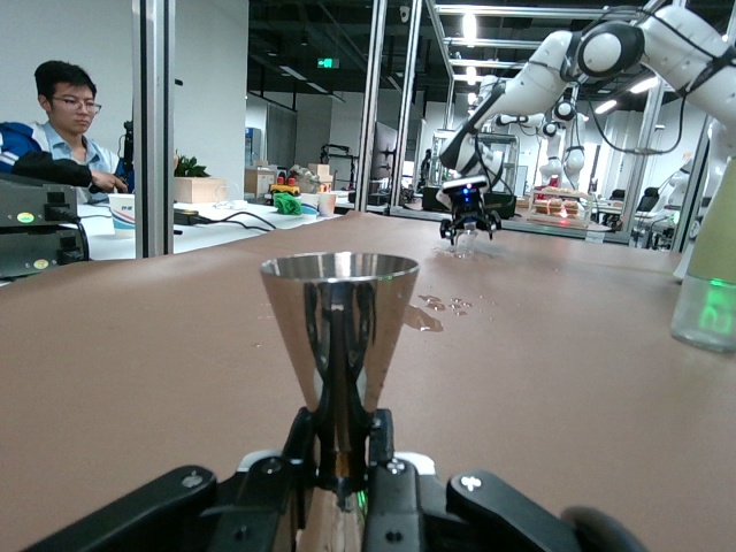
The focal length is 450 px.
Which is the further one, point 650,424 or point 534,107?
point 534,107

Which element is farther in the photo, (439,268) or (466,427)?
(439,268)

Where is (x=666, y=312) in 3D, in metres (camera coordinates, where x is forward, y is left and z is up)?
(0.711, -0.474, -0.051)

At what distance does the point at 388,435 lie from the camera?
14.1 cm

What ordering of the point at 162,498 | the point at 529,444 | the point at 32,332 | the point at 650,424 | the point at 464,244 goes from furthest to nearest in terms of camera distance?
the point at 464,244
the point at 32,332
the point at 650,424
the point at 529,444
the point at 162,498

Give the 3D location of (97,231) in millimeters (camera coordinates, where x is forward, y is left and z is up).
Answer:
(968, 600, 107)

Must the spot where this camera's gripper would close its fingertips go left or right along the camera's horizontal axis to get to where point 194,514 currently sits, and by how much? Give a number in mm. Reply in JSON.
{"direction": "left", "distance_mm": 32}

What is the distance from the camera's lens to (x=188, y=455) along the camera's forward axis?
0.850ft

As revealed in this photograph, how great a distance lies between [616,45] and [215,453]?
39.80 inches

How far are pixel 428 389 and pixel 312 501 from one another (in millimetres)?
246

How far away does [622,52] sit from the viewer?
87.1 centimetres

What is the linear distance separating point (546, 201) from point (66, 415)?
252.9 cm

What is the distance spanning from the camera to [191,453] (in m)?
0.261

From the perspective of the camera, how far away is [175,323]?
0.456 m

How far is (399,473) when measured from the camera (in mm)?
116

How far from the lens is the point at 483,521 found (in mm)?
99

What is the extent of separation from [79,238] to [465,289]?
0.589 m

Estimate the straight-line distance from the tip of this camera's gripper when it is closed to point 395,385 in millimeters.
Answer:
212

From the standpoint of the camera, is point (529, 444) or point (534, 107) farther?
point (534, 107)

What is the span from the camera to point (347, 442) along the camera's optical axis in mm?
130

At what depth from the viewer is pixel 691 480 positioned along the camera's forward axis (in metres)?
0.283

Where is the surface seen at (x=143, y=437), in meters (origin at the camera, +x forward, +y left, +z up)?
(0.271, 0.140, -0.096)

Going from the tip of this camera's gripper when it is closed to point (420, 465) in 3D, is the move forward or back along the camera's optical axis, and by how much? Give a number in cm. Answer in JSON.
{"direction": "back", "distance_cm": 2.2}

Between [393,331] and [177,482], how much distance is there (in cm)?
6.6

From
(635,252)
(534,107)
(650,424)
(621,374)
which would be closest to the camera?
(650,424)

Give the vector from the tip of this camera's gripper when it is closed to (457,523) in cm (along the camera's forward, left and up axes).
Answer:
(-5.8, -3.1, 0.4)

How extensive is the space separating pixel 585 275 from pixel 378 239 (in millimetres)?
501
